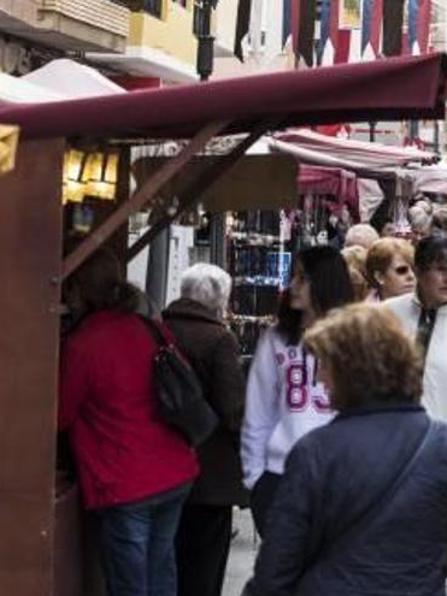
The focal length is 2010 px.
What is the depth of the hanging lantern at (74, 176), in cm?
929.7
